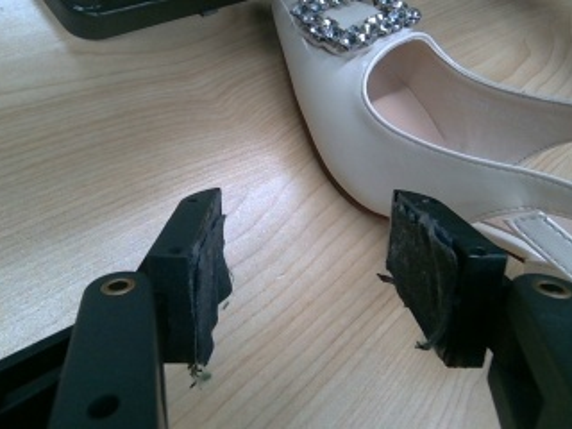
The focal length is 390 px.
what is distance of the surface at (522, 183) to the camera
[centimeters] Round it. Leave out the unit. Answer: 13
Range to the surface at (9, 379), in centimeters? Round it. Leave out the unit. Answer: 6
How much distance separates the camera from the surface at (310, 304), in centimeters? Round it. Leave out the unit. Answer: 15
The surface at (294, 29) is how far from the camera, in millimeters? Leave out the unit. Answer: 177
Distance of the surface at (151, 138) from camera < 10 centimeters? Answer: No
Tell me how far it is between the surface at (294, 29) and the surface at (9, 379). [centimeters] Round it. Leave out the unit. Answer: 17
